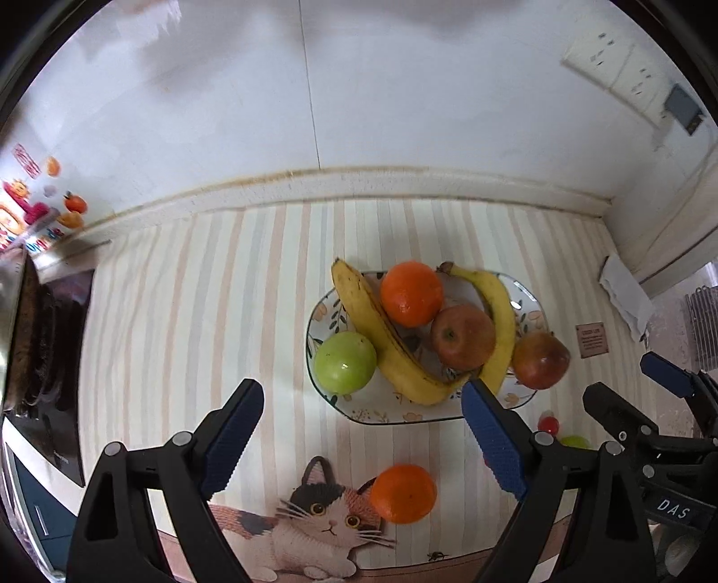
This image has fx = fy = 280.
Edge to edge, the small green fruit located at [345, 363] spans 5.8 centimeters.
Taking depth into account, the small orange located at [412, 290] and the small green fruit located at [345, 363] are 8.8 centimeters apart.
Looking through the camera, the small orange located at [412, 290] is about 24.6 centimeters away.
Between the striped cloth and the plate, the one lying at greater depth is the striped cloth.
